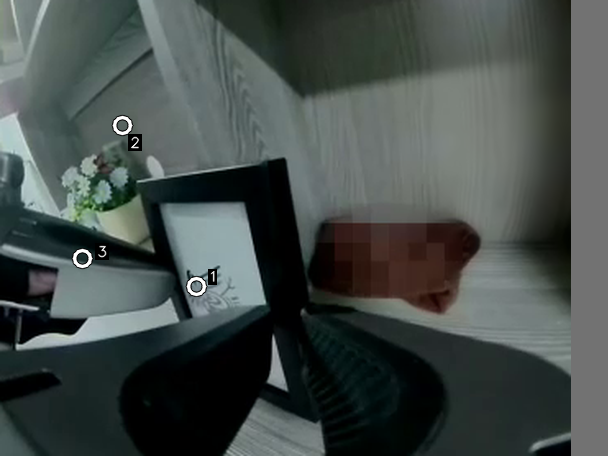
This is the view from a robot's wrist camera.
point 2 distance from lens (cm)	37.2
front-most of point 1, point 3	point 3
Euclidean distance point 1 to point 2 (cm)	39.6
